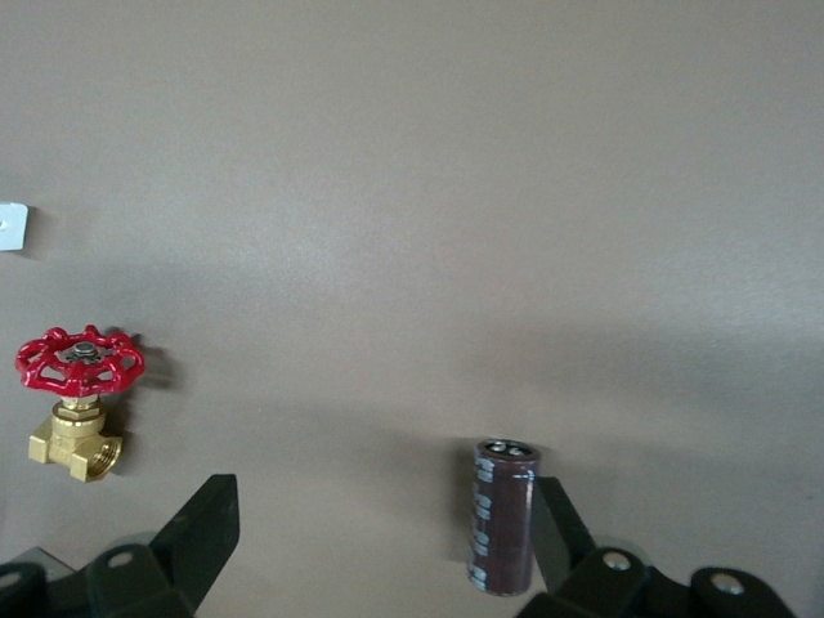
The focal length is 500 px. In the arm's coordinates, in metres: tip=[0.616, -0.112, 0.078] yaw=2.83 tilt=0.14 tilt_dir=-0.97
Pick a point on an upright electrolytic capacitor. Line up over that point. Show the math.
Upright electrolytic capacitor: pixel (501, 518)
Going straight down, the gripper lands at: (414, 439)
Offset right in the image ≈ 0.040 m
Offset up in the image ≈ -0.027 m
Image right, in the arm's axes = (cos(yaw), sin(yaw)) = (cos(2.83), sin(2.83)) = (-0.952, 0.307)
Image up, in the arm's axes = (-sin(yaw), cos(yaw)) = (-0.307, -0.952)
Move = offset right × image right + offset up × image up = 0.040 × (-0.952, 0.307) + (-0.027) × (-0.307, -0.952) = (-0.030, 0.038) m
New position = tip + move = (0.616, -0.112) + (-0.030, 0.038) = (0.586, -0.074) m
Distance to move = √((-0.030)² + 0.038²) = 0.048 m
Lined up before the move (within 0.02 m)? 0.048 ≥ 0.02, so no
